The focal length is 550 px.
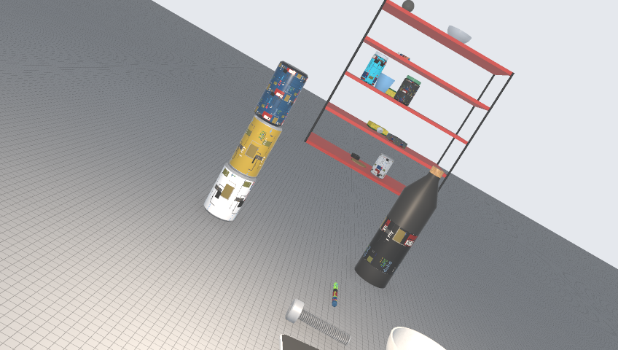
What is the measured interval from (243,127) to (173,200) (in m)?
1.06

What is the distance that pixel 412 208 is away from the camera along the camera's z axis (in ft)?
4.09

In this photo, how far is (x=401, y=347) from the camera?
97.4 cm

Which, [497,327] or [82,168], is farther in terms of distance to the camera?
[497,327]

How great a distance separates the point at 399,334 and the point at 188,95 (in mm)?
1482

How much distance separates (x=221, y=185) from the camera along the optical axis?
1.15 m

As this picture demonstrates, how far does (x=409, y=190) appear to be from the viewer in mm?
1261

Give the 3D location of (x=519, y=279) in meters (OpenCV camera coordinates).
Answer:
(0.893, 0.443, 2.310)

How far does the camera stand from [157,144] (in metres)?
1.40

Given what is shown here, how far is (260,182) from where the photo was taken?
157.7 cm

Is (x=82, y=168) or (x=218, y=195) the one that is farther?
(x=218, y=195)

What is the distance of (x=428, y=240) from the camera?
2.07m

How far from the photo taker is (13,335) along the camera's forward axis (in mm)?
572

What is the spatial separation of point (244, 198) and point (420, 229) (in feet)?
1.36

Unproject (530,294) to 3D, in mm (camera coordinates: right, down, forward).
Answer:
(871, 469, 2148)

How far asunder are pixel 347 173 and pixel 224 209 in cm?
134.2

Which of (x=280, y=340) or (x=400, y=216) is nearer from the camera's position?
(x=280, y=340)
